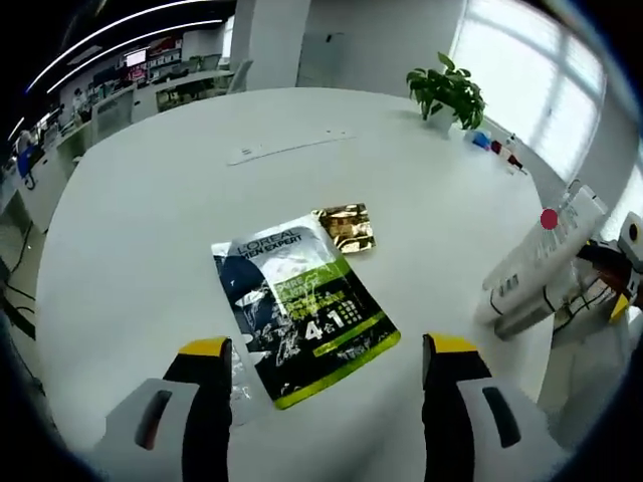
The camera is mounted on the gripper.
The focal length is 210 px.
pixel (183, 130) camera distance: 39 centimeters.
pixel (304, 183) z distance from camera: 29 centimeters.
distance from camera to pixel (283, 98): 62 centimeters.
